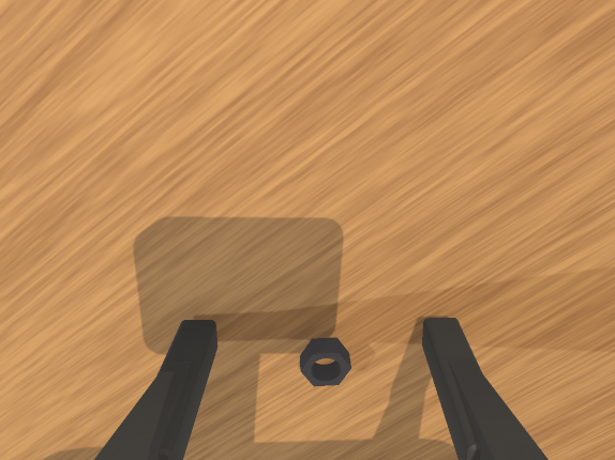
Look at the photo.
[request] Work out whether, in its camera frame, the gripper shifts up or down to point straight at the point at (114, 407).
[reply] down
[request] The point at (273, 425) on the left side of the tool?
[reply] yes
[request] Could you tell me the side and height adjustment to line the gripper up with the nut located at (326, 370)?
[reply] 0.001 m to the right and 0.012 m down
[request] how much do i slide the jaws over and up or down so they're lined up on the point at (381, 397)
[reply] 0.015 m to the right and 0.023 m down
